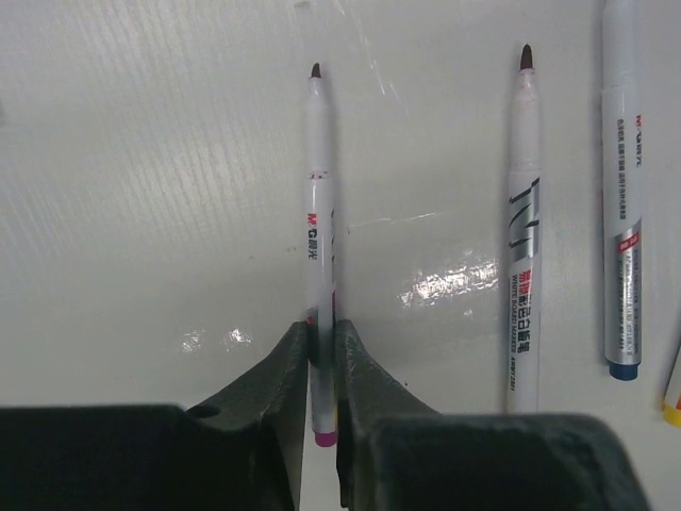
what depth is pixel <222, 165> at Close to 131 mm.
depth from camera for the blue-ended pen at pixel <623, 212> Its depth is about 128 mm.
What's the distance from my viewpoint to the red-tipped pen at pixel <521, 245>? Around 132 mm.
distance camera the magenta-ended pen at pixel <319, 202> Estimated at 130 mm.
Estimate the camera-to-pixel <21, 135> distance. I'd estimate 129 mm.
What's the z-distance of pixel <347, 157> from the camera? Roughly 130 mm.
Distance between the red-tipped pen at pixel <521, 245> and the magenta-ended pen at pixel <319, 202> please ~66 mm
